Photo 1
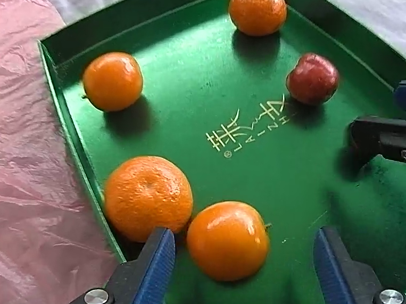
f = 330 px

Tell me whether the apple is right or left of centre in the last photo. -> Right
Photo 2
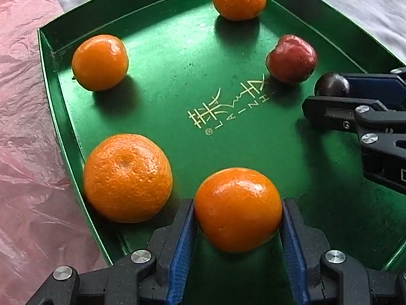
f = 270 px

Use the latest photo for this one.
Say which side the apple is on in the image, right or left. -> Right
